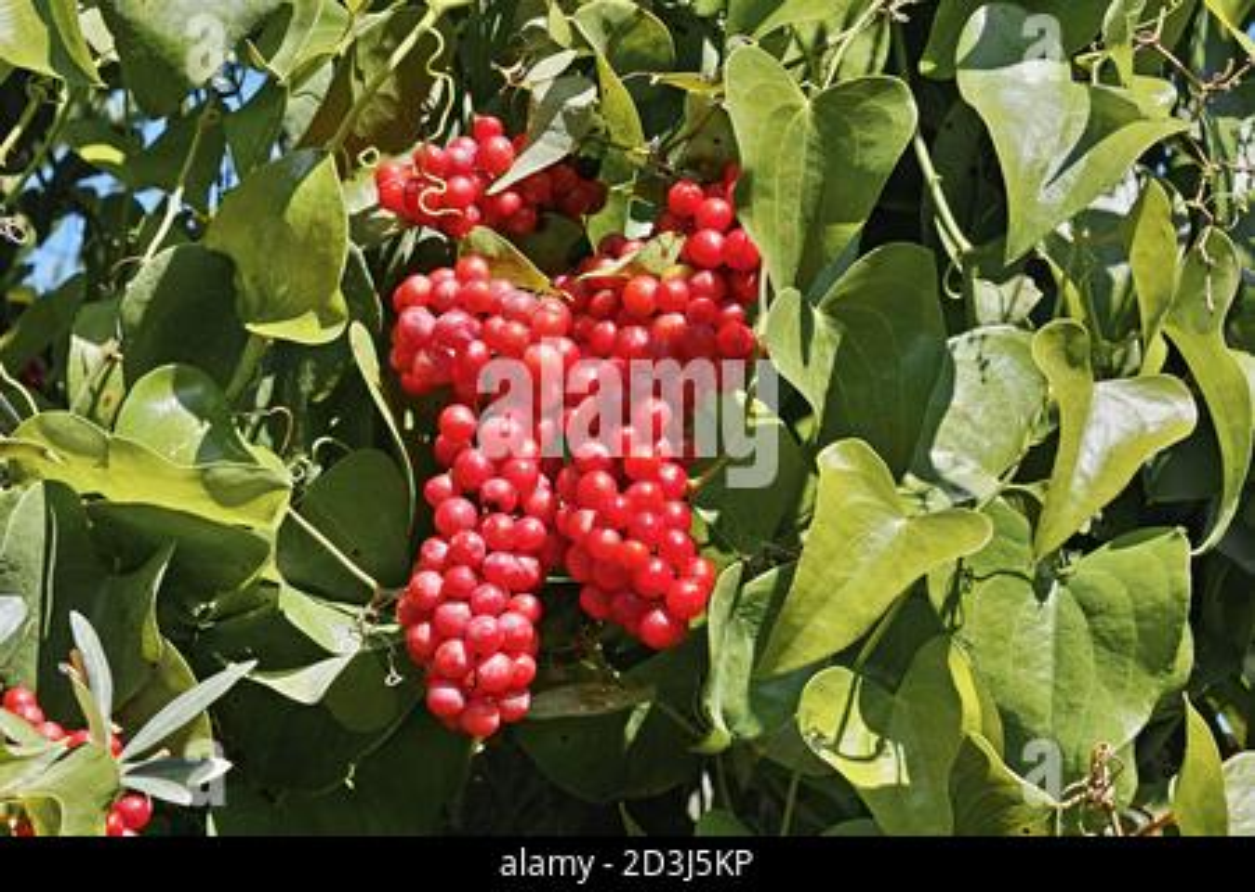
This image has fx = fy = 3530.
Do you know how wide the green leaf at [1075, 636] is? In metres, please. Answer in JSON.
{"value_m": 0.054}

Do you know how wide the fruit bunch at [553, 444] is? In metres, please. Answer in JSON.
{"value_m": 0.068}

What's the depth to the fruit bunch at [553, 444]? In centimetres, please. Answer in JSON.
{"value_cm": 74.6}

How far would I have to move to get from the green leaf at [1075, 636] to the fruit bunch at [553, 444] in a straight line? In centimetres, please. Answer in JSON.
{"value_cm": 11.8}

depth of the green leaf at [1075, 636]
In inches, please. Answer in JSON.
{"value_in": 29.4}

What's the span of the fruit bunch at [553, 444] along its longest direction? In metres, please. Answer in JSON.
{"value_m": 0.124}

